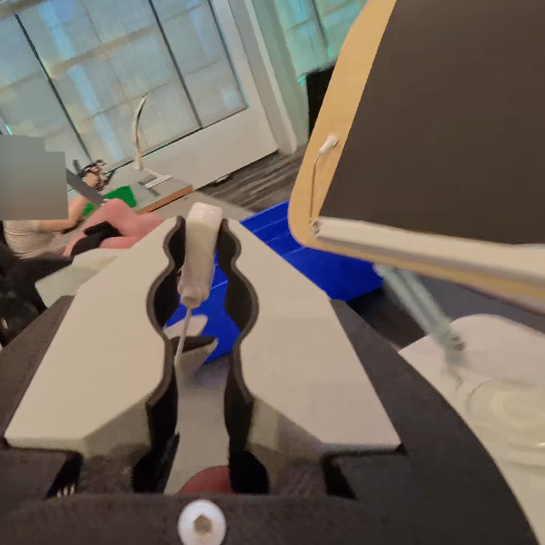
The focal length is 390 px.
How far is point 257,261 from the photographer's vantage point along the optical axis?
0.356 ft

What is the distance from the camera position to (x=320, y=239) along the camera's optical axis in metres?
0.317

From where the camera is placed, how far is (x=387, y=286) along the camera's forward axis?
54.5 centimetres

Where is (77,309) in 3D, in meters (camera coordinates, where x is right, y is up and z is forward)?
(-0.045, -0.008, 0.083)

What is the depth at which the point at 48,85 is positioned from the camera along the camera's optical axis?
4.221 m

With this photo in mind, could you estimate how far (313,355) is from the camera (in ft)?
0.273

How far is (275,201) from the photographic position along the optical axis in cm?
369.5

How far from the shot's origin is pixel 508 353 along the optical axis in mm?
389

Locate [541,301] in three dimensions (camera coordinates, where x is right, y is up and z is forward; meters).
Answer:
(0.254, -0.026, 0.440)

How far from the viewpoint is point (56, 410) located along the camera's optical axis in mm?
63

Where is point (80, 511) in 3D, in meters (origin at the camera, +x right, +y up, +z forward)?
(-0.025, -0.031, 0.048)

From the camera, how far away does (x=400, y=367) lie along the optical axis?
0.277 ft
